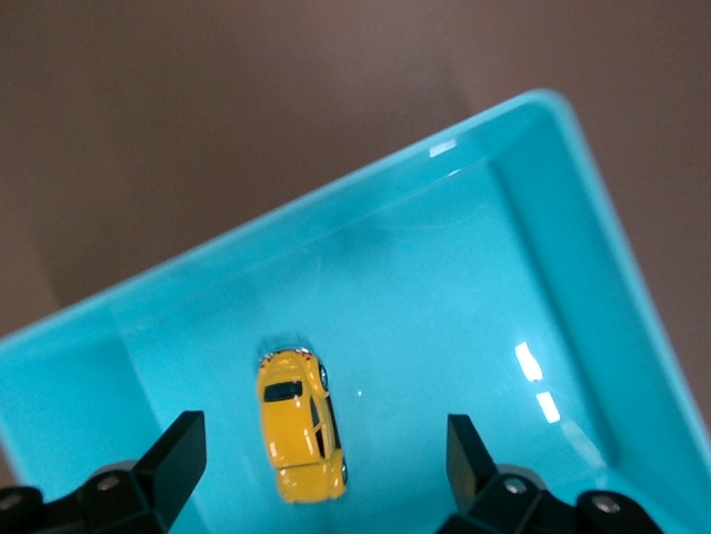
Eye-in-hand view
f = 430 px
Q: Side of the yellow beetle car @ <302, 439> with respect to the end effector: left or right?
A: left
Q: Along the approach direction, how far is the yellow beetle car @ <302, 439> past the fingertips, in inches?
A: 4.0 inches
